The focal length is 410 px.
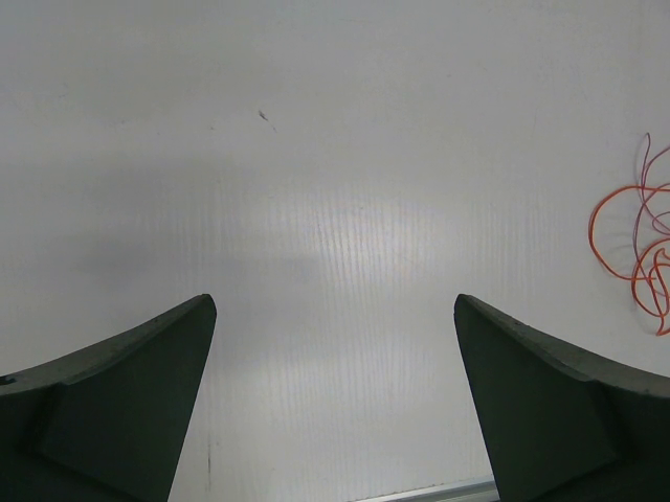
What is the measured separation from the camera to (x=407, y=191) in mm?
288

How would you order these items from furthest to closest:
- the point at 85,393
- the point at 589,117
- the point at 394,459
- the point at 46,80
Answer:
the point at 589,117
the point at 394,459
the point at 46,80
the point at 85,393

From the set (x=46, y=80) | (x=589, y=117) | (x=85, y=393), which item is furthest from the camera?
(x=589, y=117)

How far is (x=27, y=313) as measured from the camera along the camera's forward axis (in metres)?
0.239

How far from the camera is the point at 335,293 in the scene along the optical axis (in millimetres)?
281

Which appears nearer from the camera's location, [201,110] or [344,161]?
[201,110]

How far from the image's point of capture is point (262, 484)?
27.8cm

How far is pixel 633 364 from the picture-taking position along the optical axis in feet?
1.133

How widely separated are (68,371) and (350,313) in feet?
0.700

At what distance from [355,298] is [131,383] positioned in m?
0.201

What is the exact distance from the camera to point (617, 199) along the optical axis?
13.00 inches

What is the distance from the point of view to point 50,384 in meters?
0.071

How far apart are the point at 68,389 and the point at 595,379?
0.308 ft

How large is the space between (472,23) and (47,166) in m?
0.295

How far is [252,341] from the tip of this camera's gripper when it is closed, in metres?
0.137

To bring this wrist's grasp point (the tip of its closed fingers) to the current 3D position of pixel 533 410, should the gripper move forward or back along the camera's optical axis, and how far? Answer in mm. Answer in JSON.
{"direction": "back", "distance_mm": 59}

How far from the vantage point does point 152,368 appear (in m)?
0.101

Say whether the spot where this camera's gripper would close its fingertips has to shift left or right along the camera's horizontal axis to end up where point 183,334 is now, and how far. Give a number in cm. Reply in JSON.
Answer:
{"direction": "left", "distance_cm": 4.4}

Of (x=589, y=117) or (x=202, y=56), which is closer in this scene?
(x=202, y=56)

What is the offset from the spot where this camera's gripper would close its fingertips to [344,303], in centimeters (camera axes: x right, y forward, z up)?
(0.7, 13.3, -1.5)

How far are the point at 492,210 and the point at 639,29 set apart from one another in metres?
0.195

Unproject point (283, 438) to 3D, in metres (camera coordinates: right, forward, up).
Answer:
(-0.037, 0.279, -0.124)

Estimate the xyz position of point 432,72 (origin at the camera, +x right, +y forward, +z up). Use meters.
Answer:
(0.067, 0.287, 0.130)

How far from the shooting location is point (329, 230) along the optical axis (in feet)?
0.908

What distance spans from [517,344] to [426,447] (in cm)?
24.0

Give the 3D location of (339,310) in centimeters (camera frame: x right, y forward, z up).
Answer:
(0.1, 28.2, -3.6)
